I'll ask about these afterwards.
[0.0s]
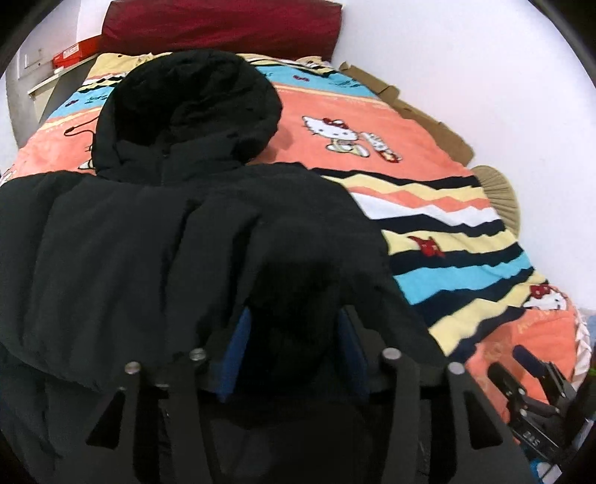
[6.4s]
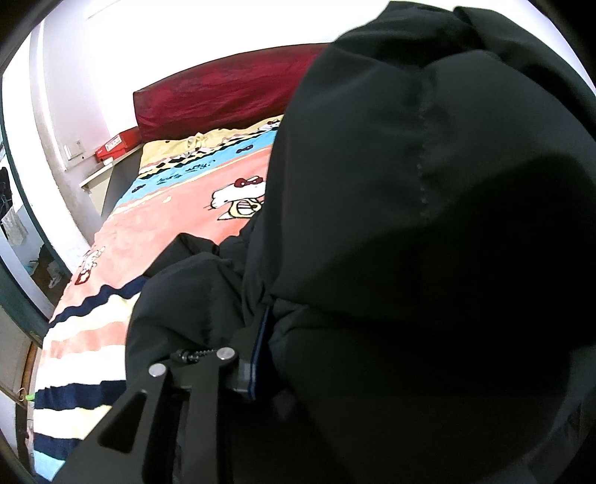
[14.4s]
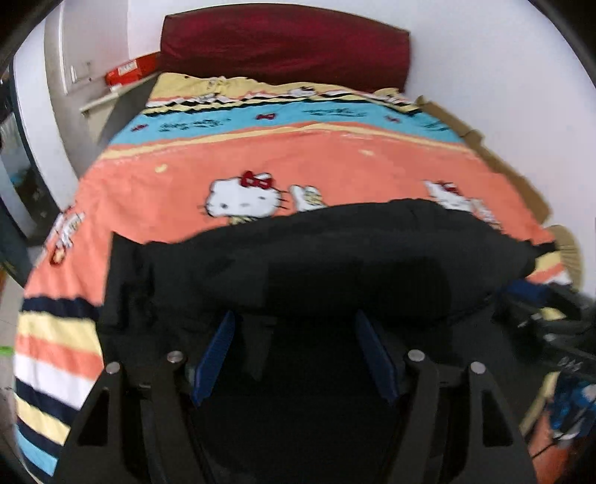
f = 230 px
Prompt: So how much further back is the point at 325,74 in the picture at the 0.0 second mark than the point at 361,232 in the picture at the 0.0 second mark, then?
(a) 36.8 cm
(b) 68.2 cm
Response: b

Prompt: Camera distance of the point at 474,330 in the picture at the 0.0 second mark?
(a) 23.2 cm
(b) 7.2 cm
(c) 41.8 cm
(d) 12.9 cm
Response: a

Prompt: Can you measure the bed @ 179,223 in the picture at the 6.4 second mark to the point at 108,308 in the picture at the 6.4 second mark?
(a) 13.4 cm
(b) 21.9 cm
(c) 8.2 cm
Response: b

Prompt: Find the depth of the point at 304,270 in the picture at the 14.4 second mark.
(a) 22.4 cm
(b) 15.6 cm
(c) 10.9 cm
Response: c

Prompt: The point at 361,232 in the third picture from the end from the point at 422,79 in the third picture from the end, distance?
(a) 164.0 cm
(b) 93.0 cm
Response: b

